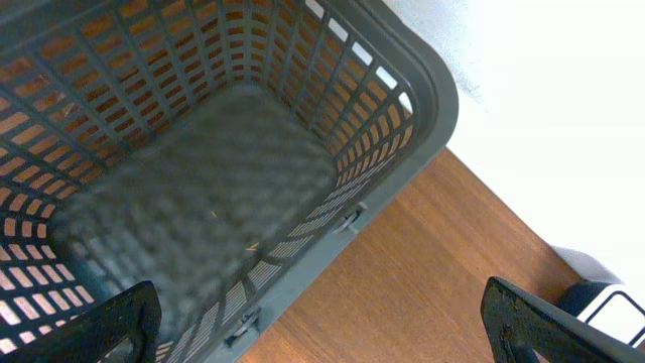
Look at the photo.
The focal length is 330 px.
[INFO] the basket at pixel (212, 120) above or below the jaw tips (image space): above
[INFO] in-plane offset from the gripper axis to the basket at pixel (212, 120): left by 168 millimeters, down by 61 millimeters
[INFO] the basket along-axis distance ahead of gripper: 410 millimeters
